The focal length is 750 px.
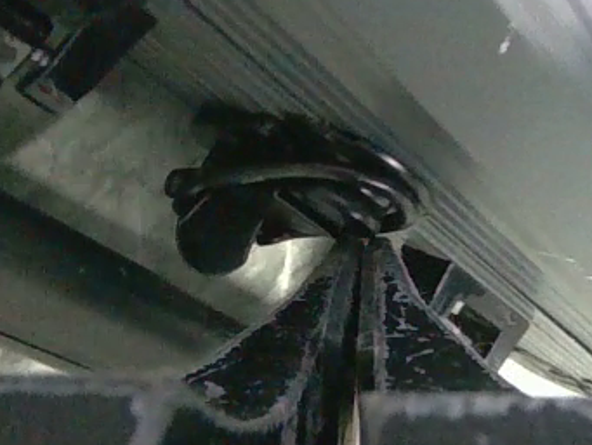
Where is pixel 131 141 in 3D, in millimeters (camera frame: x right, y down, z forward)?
(-35, -18, 166)

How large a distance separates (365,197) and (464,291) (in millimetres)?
54

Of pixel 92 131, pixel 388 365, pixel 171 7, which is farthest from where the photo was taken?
pixel 92 131

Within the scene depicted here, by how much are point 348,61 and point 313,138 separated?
33 millimetres

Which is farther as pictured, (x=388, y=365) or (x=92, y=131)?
(x=92, y=131)

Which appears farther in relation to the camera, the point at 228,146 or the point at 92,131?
the point at 92,131

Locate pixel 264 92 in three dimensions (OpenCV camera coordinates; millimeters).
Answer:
(-5, -21, 119)

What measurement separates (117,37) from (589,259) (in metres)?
0.083

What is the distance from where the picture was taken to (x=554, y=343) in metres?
0.193

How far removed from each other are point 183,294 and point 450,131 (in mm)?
81

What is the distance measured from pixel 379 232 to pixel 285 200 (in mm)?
17

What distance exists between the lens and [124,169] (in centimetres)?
16.7

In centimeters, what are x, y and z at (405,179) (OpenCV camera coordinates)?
(1.8, -0.7, 12.2)

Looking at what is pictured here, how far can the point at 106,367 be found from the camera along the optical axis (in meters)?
0.154

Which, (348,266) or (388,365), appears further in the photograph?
(348,266)

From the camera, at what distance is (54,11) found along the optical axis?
0.356 feet

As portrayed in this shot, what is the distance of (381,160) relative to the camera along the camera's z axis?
0.119m

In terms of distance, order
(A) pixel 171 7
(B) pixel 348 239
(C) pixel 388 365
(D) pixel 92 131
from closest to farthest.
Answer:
1. (C) pixel 388 365
2. (A) pixel 171 7
3. (B) pixel 348 239
4. (D) pixel 92 131

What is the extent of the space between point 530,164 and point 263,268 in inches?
3.93

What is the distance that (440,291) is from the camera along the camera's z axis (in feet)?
0.538

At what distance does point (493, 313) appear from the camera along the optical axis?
17.5 centimetres

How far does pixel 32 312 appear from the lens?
0.141 meters

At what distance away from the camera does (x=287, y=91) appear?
11.4cm
